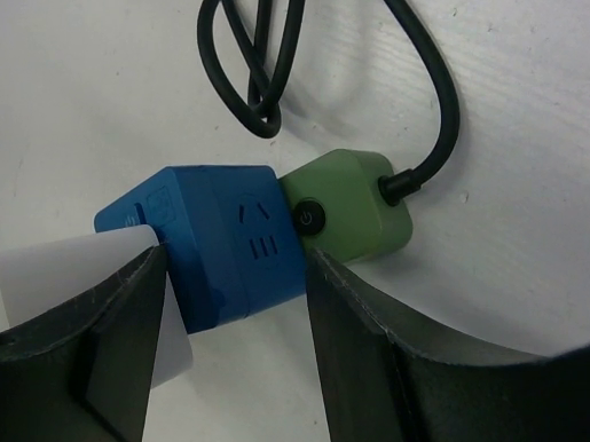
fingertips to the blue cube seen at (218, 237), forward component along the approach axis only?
1cm.

